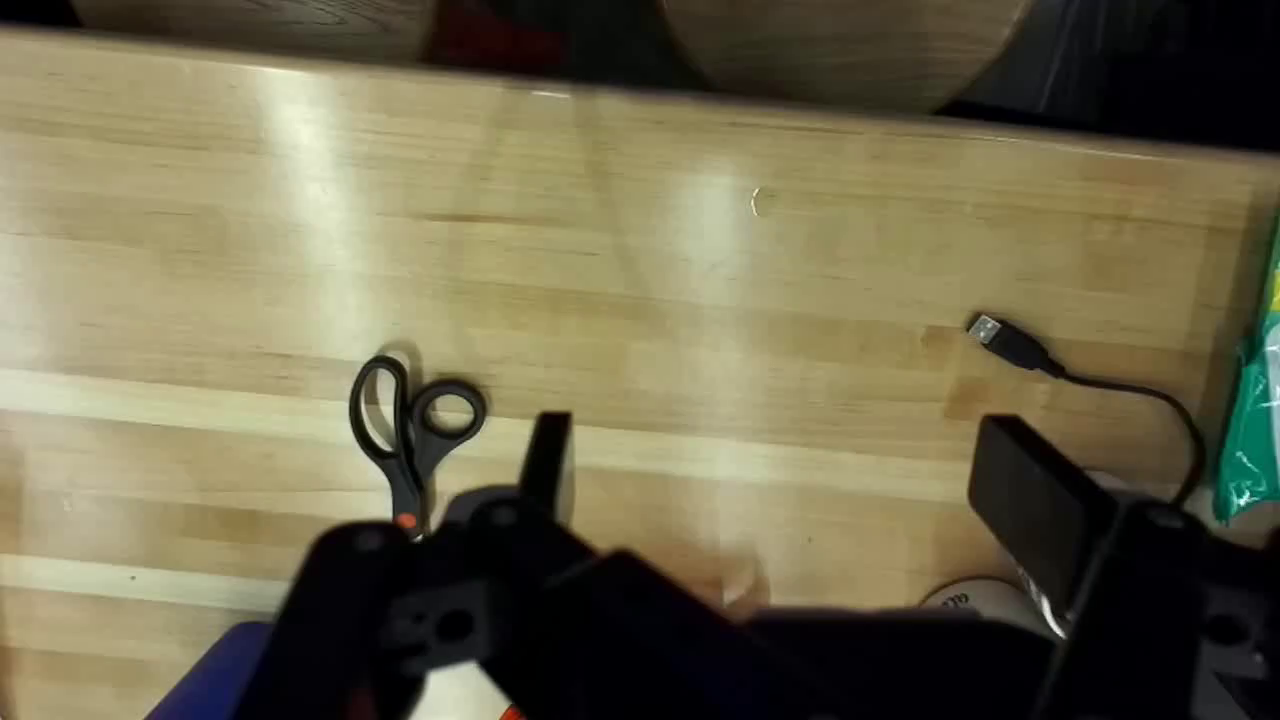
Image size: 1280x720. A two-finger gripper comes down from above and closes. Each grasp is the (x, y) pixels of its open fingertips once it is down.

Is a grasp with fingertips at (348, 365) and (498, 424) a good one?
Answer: Yes

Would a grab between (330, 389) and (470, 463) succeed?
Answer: Yes

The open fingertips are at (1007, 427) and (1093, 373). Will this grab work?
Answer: No

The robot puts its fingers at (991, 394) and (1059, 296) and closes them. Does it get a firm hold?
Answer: Yes

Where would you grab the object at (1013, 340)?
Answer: [[1002, 377], [1047, 317]]

